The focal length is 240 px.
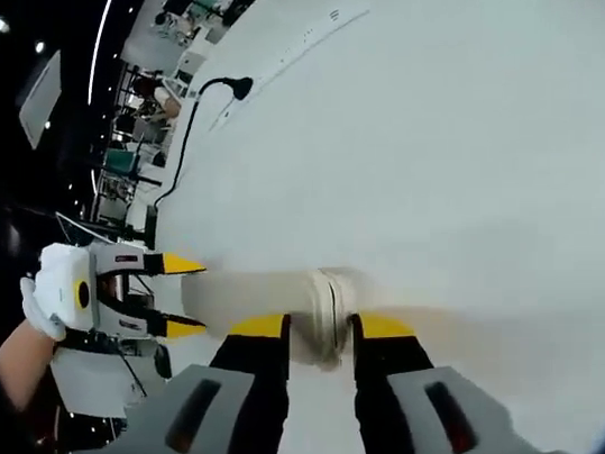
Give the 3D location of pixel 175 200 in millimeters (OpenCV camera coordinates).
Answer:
(-294, -56, 490)

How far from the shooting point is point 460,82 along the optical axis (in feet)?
0.33

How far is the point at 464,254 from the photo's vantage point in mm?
98

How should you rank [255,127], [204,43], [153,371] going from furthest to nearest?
1. [204,43]
2. [153,371]
3. [255,127]

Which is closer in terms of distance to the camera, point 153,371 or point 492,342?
point 492,342

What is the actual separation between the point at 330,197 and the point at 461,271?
3.95 inches

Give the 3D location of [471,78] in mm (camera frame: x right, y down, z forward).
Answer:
(103, -89, 95)

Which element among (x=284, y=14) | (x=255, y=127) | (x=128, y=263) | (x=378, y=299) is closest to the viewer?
(x=378, y=299)

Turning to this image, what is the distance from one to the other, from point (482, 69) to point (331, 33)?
6.88 inches

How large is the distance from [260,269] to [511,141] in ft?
0.70

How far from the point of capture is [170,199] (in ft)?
1.77

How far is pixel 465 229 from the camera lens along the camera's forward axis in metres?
0.10

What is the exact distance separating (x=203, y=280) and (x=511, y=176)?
26.6 cm

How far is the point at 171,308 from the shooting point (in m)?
0.43

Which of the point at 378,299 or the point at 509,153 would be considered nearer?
the point at 509,153

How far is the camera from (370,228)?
14.0cm

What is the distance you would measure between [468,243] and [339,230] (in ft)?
0.27

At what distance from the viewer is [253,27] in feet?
1.29

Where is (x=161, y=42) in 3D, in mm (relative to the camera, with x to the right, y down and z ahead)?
(-3622, -4407, 3704)

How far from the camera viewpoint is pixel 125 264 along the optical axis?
192mm

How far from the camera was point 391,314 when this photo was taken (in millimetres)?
123

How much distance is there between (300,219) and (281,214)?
0.081 ft

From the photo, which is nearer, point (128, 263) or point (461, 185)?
point (461, 185)
